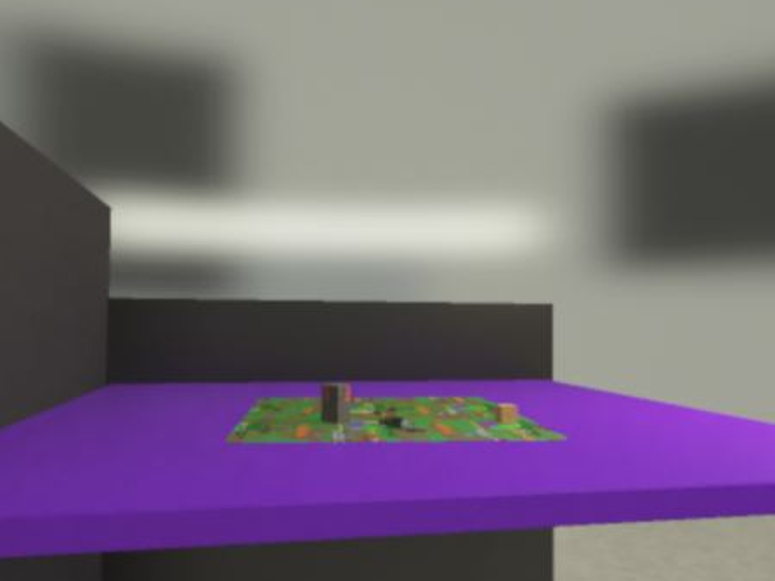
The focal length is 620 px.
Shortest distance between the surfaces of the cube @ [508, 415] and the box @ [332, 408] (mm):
206
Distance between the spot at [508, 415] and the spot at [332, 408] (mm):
245
